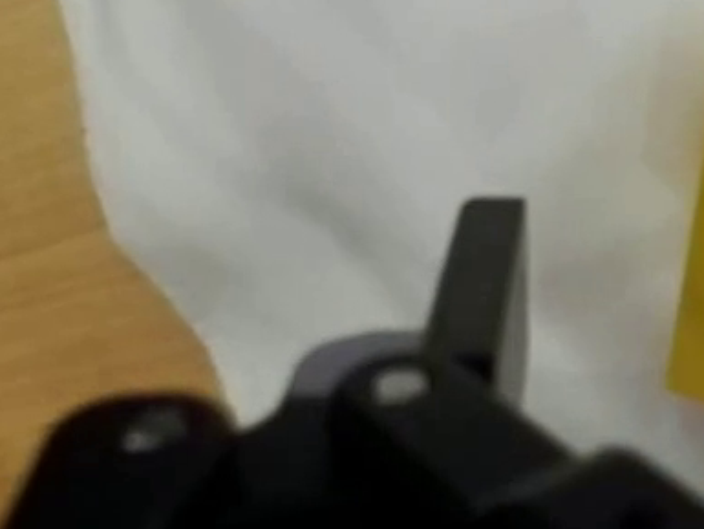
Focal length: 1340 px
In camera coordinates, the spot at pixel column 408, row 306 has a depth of 0.241 metres.
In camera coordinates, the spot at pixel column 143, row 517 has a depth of 0.103 metres.
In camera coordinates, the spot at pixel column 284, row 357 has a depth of 0.257 metres.
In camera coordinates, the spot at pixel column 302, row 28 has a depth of 0.232 metres.
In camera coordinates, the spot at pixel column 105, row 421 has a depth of 0.112 metres.
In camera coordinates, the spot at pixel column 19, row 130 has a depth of 0.273 metres.
